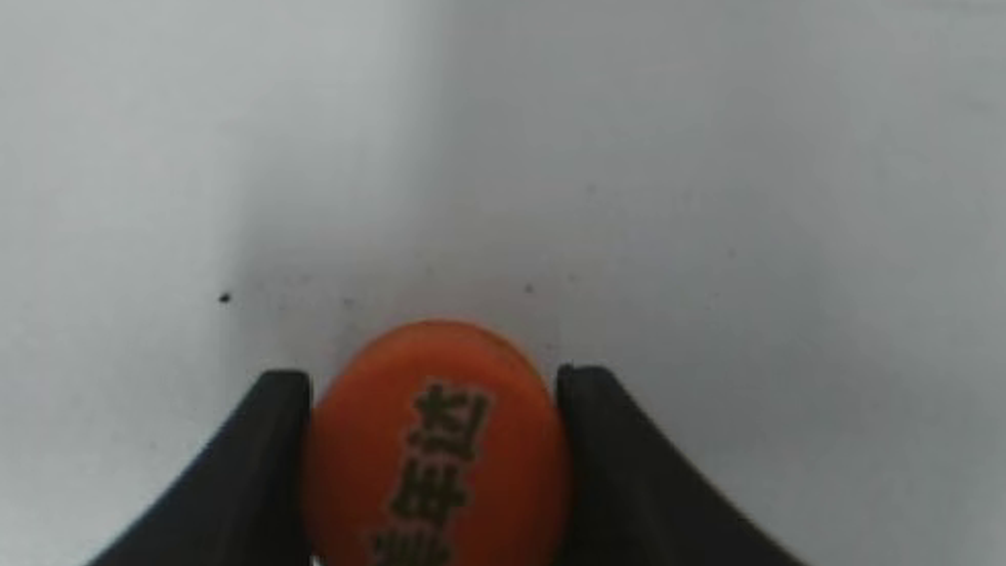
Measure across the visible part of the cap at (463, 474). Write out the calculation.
Actual size ~ 2.6 cm
Opposite edges: (304, 474), (568, 474)
Size in the image = 568 - 304 = 264 px
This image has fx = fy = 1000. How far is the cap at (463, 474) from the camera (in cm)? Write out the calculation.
Distance = focal length * actual size / size in the image = 1000 * 2.6 / 264 = 9.8 cm
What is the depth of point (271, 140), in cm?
11.7
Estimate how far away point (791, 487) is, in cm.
12.0
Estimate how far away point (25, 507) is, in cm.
12.3
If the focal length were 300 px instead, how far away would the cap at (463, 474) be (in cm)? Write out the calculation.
Distance = focal length * actual size / size in the image = 300 * 2.6 / 264 = 3.0 cm
